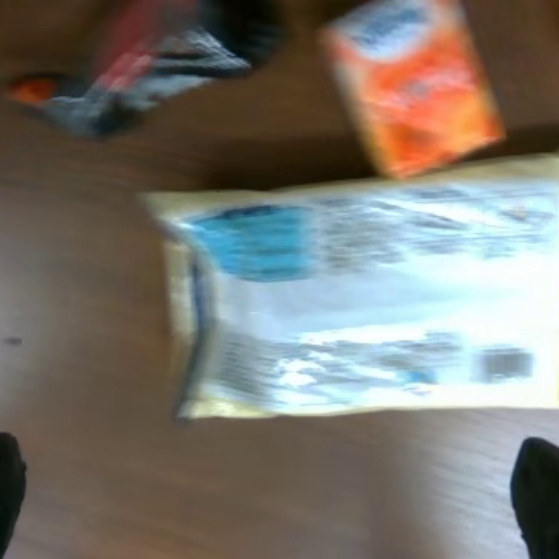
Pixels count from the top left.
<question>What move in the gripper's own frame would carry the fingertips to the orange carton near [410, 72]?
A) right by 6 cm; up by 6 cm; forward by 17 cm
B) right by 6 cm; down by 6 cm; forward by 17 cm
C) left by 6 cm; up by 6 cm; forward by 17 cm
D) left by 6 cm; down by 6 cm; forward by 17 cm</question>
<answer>A) right by 6 cm; up by 6 cm; forward by 17 cm</answer>
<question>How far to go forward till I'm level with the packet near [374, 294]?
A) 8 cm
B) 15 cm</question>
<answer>B) 15 cm</answer>
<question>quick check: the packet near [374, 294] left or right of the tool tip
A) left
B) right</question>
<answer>B) right</answer>
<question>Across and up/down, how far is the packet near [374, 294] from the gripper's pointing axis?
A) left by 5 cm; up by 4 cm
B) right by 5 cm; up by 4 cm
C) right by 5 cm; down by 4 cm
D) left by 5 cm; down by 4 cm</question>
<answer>C) right by 5 cm; down by 4 cm</answer>
